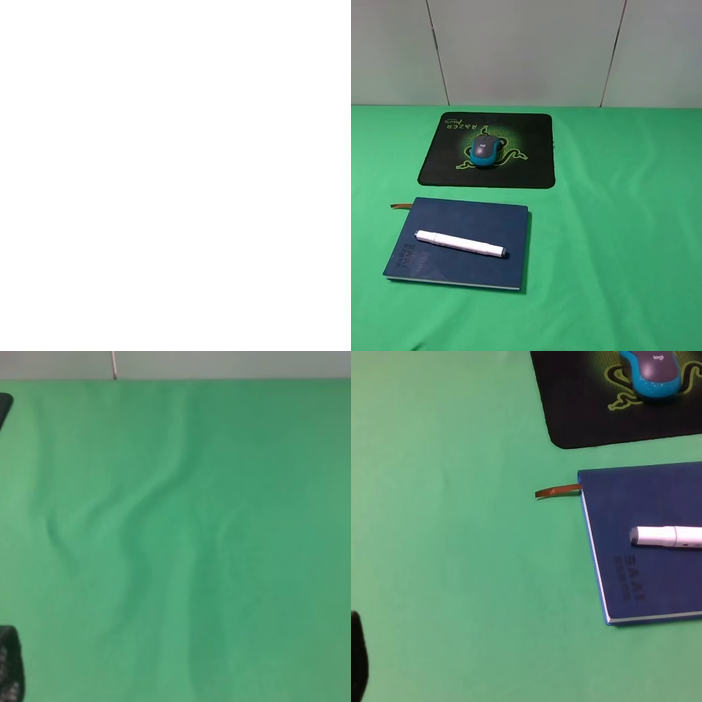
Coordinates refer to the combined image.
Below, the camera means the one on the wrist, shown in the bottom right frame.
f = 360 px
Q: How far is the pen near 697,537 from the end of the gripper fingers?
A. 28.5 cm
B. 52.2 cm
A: A
